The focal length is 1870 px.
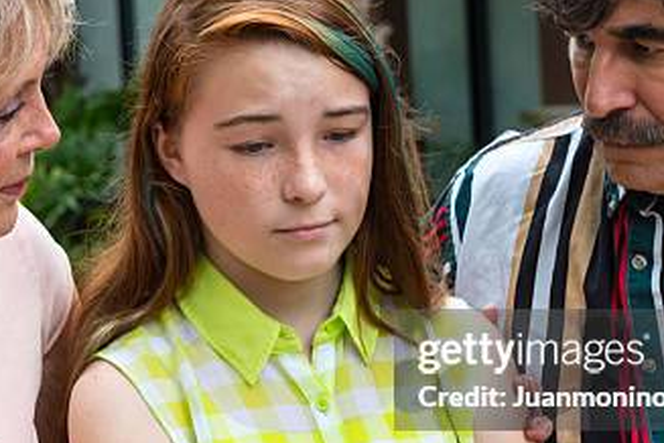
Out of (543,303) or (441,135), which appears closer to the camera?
(543,303)

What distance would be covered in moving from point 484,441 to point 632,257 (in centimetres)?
44

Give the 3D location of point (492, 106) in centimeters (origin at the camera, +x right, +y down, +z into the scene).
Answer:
(75, -54, 878)

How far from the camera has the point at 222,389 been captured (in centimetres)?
261

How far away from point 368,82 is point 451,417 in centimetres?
49

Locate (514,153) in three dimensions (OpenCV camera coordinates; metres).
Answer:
(0.30, -0.11, 3.13)

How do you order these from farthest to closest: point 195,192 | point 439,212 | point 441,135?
1. point 441,135
2. point 439,212
3. point 195,192

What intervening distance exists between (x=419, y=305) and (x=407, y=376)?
120 mm

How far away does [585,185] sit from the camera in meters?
3.05

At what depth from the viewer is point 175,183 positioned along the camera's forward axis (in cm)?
268

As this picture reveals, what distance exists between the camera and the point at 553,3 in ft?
9.43

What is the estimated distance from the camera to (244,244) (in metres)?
2.57

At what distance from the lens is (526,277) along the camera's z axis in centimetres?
299

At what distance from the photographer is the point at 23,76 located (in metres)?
2.56

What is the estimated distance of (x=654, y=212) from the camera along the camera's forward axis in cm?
293

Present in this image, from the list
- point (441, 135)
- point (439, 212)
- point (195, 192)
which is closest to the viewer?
point (195, 192)

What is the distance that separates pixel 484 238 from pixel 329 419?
0.58m

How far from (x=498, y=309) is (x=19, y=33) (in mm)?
915

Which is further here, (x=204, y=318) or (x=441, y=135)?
(x=441, y=135)

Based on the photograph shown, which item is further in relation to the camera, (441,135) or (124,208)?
(441,135)

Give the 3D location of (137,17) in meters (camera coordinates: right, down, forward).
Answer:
(-1.05, -1.10, 10.09)

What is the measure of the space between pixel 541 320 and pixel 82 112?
5.19 m

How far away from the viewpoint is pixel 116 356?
2.59 m
